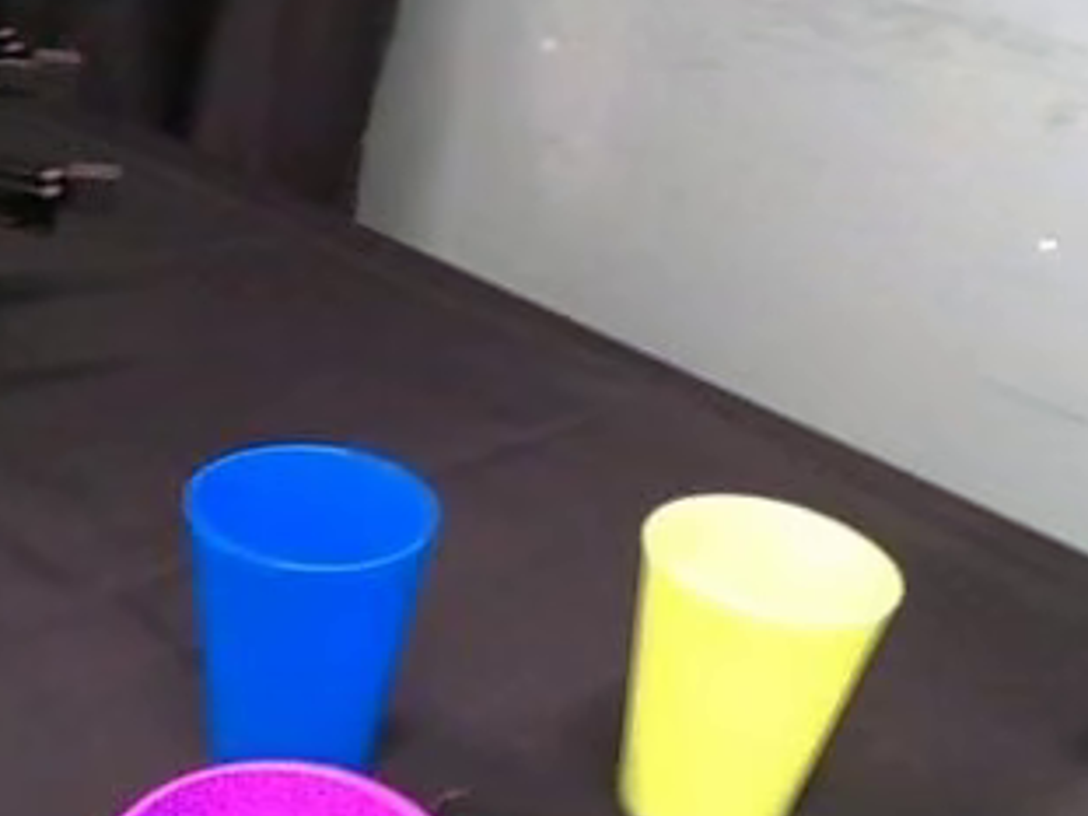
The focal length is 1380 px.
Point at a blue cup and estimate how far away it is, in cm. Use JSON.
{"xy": [306, 600], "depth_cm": 32.9}
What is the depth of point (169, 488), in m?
0.518
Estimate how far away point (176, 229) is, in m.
0.773
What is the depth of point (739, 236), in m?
0.926
